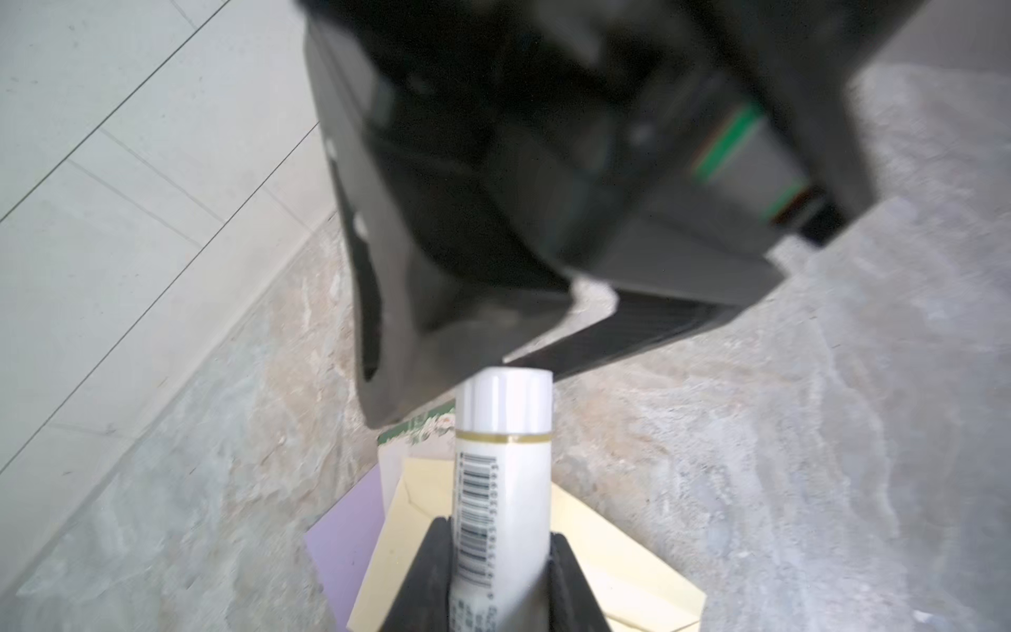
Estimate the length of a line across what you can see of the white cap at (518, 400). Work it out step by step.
Physical size ≈ 2.3 cm
Edge pixels: (455, 399), (553, 402)
Size in the image = √((553 − 455)² + (402 − 399)²) = 98 px
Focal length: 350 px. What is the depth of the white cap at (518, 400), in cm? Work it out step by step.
Depth = focal length × physical size / size in the image = 350 × 2.3 / 98 = 8.2 cm
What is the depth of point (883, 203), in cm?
27.7
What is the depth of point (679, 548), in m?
0.232
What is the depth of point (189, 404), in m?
0.425
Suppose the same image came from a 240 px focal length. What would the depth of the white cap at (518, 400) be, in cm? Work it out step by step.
Depth = focal length × physical size / size in the image = 240 × 2.3 / 98 = 5.6 cm
